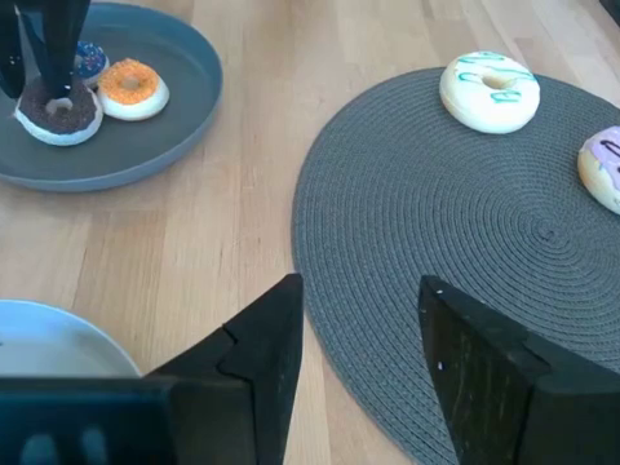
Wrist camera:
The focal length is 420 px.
**Is the white donut leftward or rightward of the gripper?**
Right

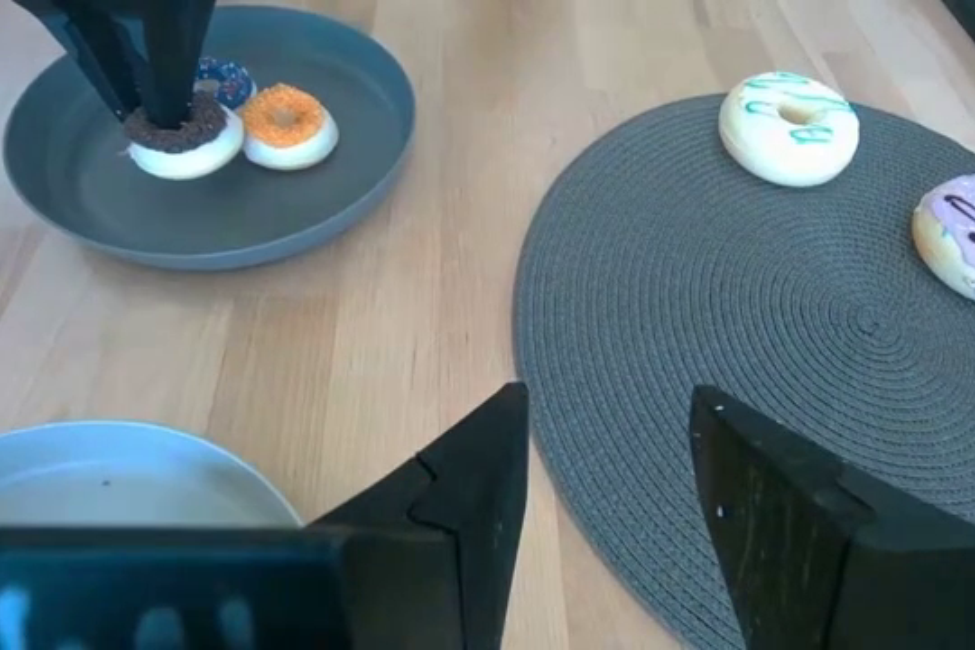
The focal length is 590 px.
**Is the orange mini donut at (286,123) leftward or rightward of the gripper?**
Left

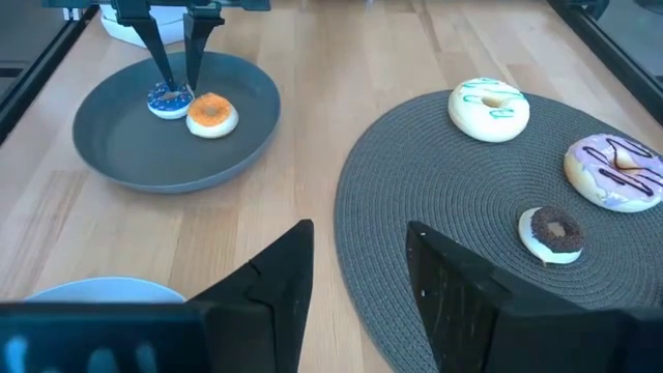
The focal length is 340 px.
**Is the pink donut at (618,168) leftward or rightward of the gripper?**
Right

